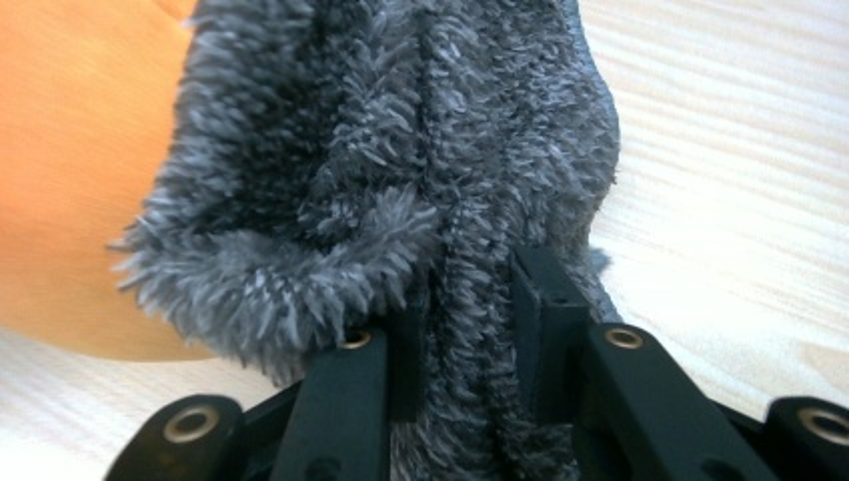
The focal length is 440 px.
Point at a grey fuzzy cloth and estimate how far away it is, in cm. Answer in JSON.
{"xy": [401, 151], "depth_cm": 9.3}
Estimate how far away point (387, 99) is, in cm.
9.3
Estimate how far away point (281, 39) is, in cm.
8.2
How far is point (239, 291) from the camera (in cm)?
7.7
